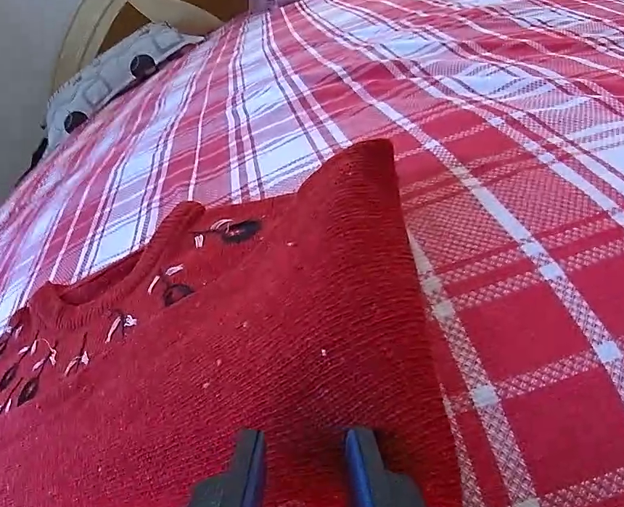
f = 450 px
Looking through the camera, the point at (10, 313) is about 15 in away.
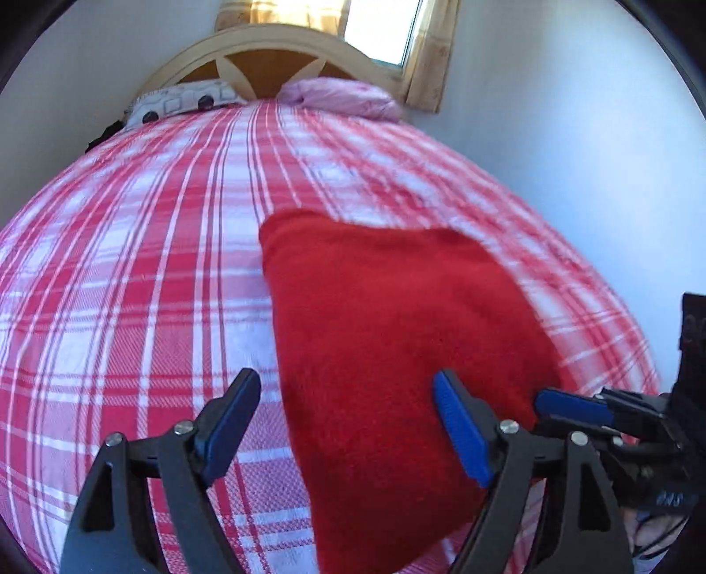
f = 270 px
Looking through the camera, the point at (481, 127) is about 62 in away.
